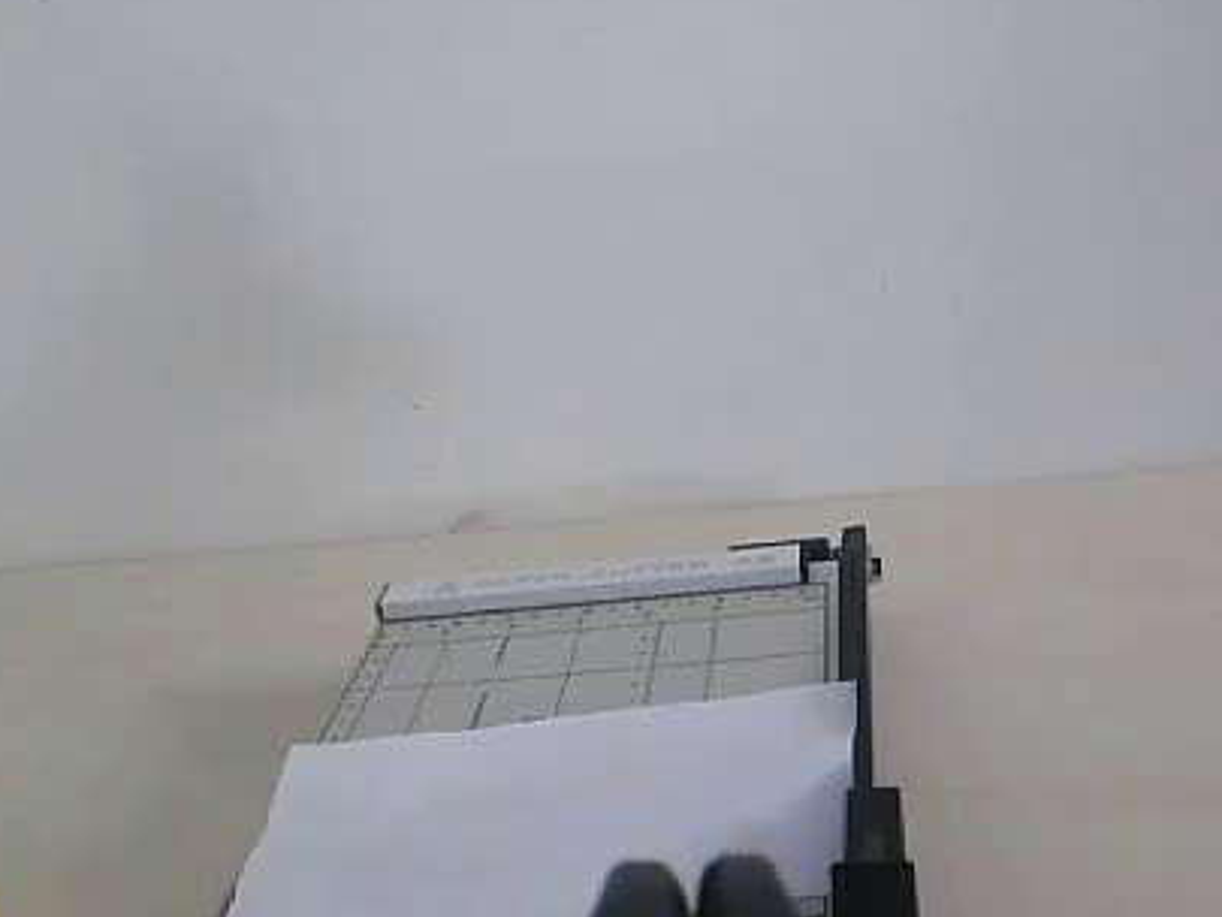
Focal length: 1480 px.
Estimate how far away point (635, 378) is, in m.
0.68
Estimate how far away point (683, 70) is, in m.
0.61
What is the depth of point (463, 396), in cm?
69.6
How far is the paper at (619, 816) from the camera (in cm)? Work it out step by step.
Real size ≈ 17.7 cm
Opposite edges: (250, 864), (845, 788)
Size in pixels = √((845 − 250)² + (864 − 788)²) = 600 px
Depth = focal length × real size / size in pixels = 1480 × 17.7 / 600 = 43.7 cm
